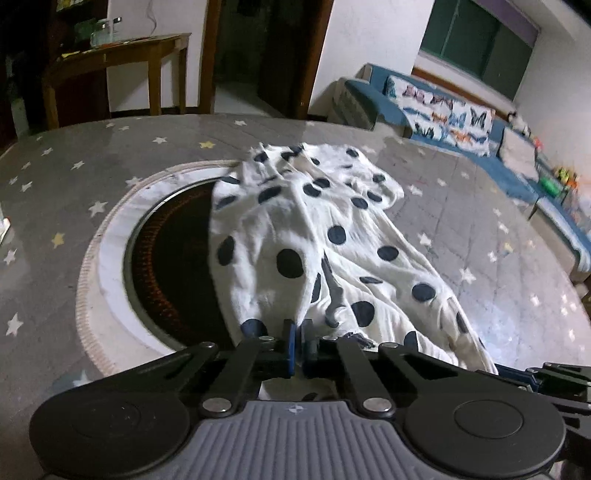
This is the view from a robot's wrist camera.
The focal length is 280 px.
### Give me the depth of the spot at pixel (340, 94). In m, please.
1.690 meters

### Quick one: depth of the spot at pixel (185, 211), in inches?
10.8 inches

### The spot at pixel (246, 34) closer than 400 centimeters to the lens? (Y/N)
Y

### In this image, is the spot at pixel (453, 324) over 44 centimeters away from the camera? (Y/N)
N

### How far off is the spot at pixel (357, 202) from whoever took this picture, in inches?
11.3 inches

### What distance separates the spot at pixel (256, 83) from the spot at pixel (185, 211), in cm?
335.9 centimeters

